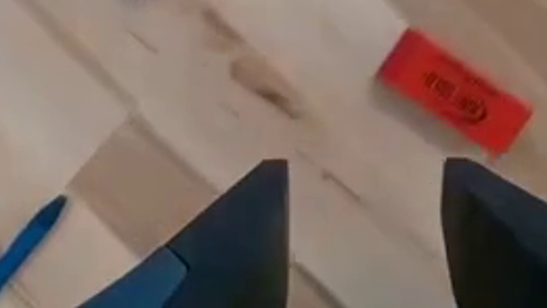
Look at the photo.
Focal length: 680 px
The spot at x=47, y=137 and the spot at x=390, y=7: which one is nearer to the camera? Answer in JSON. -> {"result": "spot at x=390, y=7"}
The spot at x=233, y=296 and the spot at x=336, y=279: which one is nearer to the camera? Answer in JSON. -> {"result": "spot at x=233, y=296"}
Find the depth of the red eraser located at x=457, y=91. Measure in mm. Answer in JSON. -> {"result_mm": 224}
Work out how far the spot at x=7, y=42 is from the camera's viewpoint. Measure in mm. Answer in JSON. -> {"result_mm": 260}
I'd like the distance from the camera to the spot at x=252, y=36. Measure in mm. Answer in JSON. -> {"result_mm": 240}
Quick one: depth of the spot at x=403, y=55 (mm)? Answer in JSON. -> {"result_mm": 228}
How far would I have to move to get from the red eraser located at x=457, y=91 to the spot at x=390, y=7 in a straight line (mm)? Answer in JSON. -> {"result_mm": 36}
